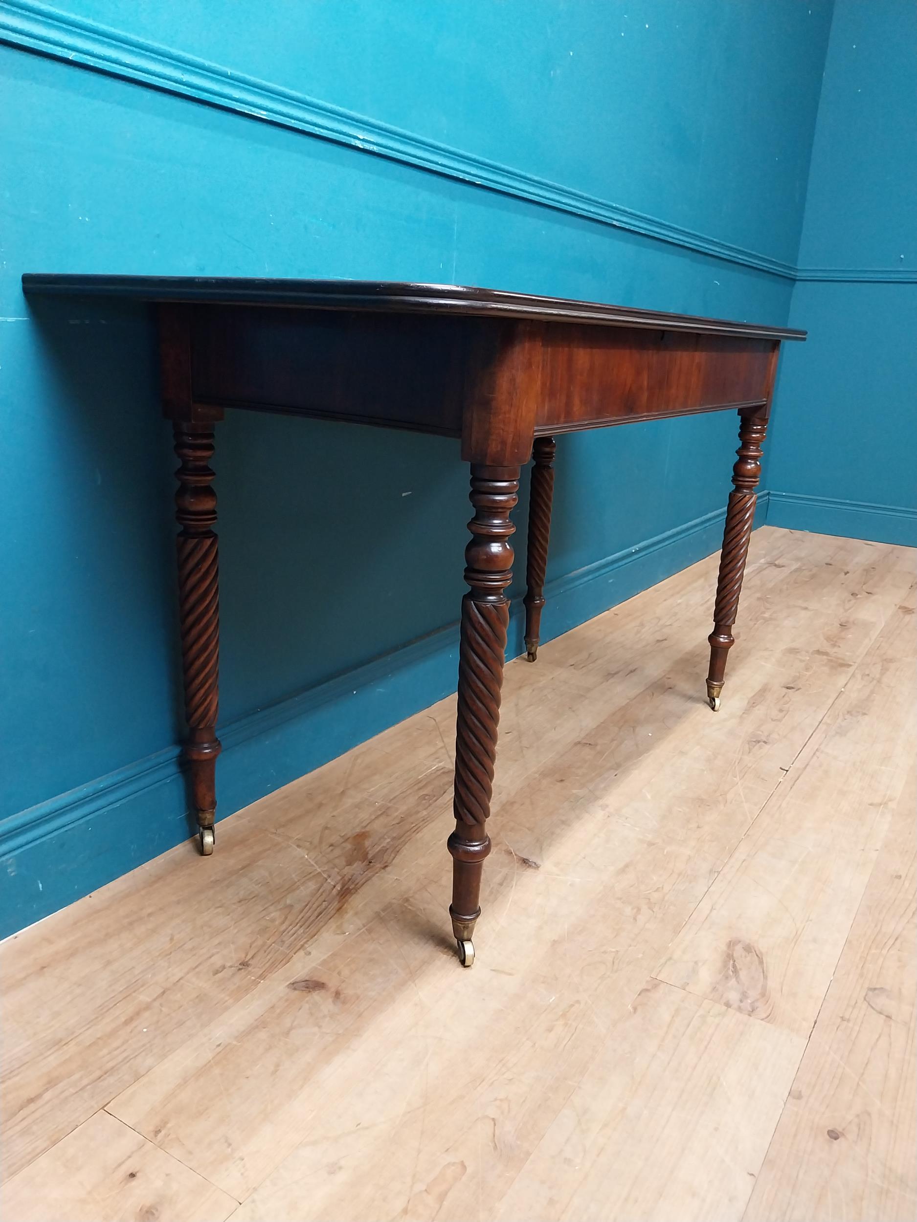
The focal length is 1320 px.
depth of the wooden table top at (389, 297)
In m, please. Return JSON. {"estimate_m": 1.83}
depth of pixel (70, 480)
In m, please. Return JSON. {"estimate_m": 2.29}
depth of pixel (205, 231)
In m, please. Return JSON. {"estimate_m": 2.41}
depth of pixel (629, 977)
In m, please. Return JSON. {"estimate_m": 2.29}
